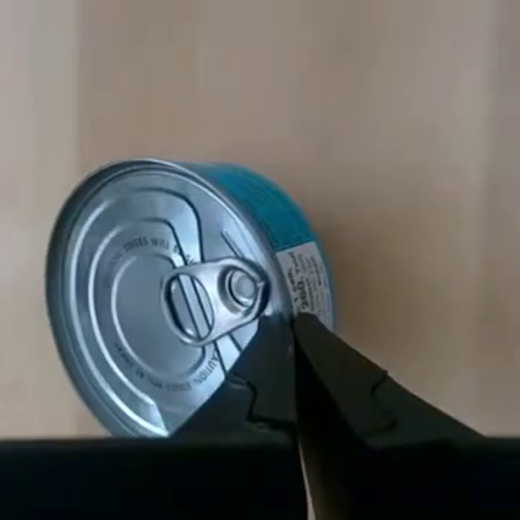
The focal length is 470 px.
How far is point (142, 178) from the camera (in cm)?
12.0
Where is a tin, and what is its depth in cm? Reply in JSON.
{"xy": [187, 254], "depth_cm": 11.9}
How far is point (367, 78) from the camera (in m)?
0.145
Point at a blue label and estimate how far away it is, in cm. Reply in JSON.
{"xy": [276, 214], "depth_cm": 12.1}
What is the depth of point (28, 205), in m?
0.183
